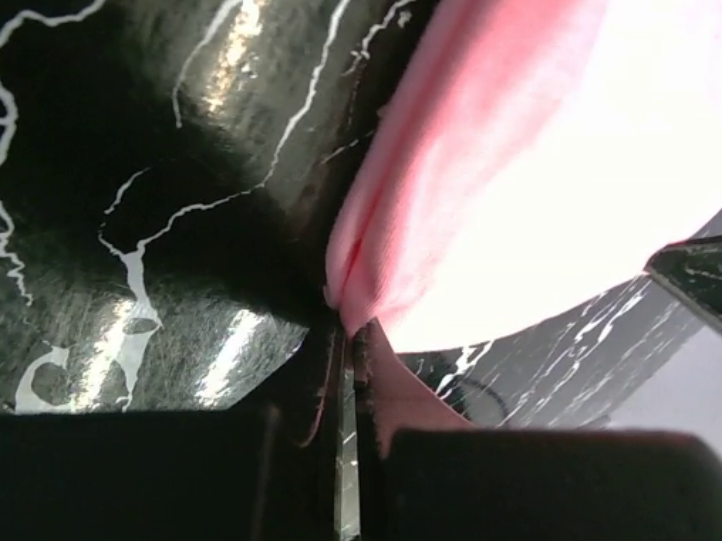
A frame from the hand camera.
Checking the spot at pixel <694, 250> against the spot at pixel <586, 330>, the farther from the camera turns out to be the spot at pixel <586, 330>.
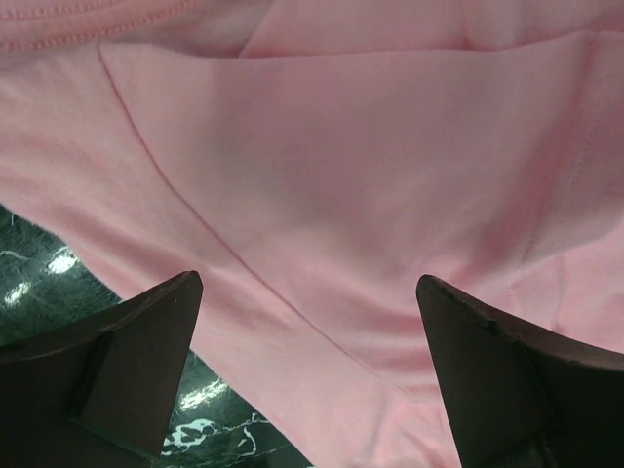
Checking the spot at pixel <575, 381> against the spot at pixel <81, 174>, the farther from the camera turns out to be the spot at pixel <81, 174>.
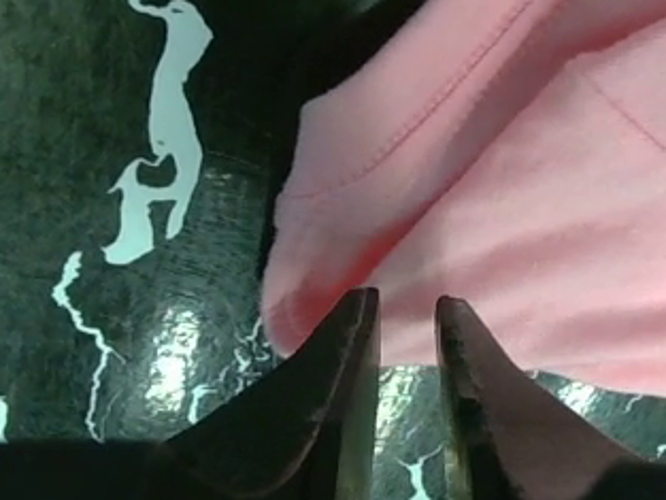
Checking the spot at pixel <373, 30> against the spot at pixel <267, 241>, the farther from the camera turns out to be the spot at pixel <267, 241>.
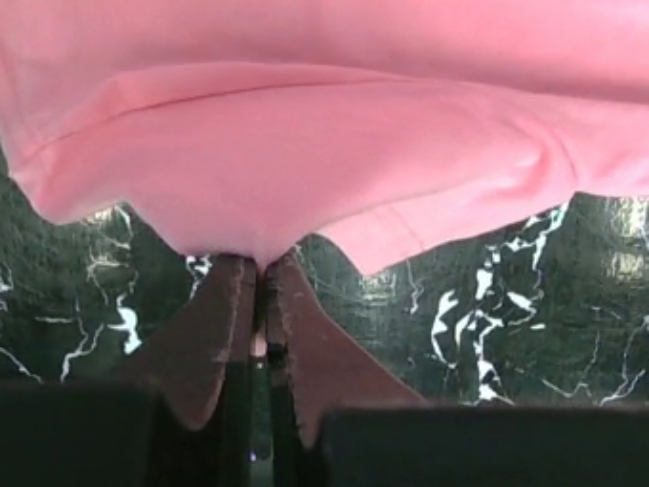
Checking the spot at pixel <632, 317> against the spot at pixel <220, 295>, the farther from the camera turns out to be the spot at pixel <632, 317>.
